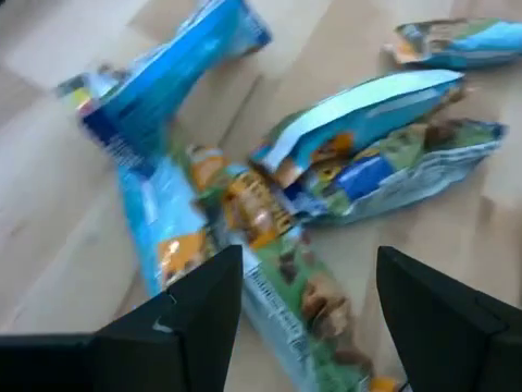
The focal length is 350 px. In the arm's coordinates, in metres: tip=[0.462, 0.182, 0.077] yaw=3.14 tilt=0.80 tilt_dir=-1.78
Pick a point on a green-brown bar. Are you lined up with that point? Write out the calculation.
Green-brown bar: at (301, 289)
Spot straight below the gripper: (285, 283)
Offset right in the picture ≈ 0.006 m
Offset up in the picture ≈ -0.002 m
Picture right, in the arm's axes = (cos(yaw), sin(yaw)) = (cos(3.14), sin(3.14)) = (-1.000, 0.002)
Picture up, in the arm's axes = (-sin(yaw), cos(yaw)) = (-0.002, -1.000)
Move = offset right × picture right + offset up × picture up = 0.006 × (-1.000, 0.002) + (-0.002) × (-0.002, -1.000) = (-0.006, 0.002) m
Target = tip + move = (0.462, 0.182) + (-0.006, 0.002) = (0.456, 0.184) m
Length of the move = √((-0.006)² + 0.002²) = 0.006 m
Lined up (within 0.02 m)? 0.006 < 0.02, so yes
